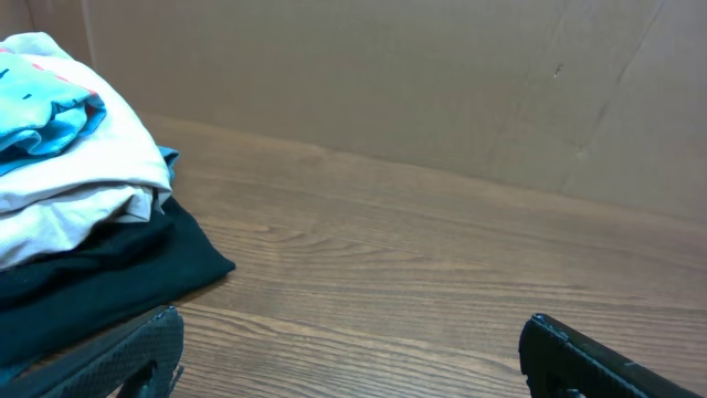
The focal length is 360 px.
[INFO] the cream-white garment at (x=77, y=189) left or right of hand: Left
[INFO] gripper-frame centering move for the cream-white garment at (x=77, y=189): Left 18.8 cm and down 2.8 cm
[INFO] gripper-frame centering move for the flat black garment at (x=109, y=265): Left 17.9 cm and down 8.6 cm
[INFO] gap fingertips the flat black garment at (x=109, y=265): 24.4 cm
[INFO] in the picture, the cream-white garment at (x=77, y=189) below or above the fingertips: Above
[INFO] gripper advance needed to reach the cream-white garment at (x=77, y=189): 14.9 cm
